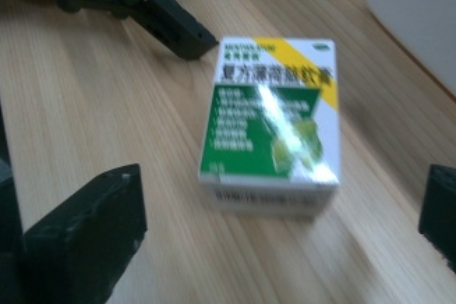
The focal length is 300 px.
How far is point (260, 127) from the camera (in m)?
0.124
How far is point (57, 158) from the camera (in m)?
0.156
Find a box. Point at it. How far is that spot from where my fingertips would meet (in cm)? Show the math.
Where the fingertips would meet: pixel (278, 176), depth: about 11.2 cm
Box: pixel (268, 173), depth: about 11.4 cm
Ahead = object depth - fingertip depth = 11.4 - 11.2 = 0.2 cm
Right of the fingertips: about -0.4 cm
Down from the fingertips: about -0.1 cm
Distance = sqrt(ahead^2 + right^2 + down^2) = sqrt(0.2^2 + (-0.4)^2 + (-0.1)^2) = 0.5 cm
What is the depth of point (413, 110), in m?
0.160
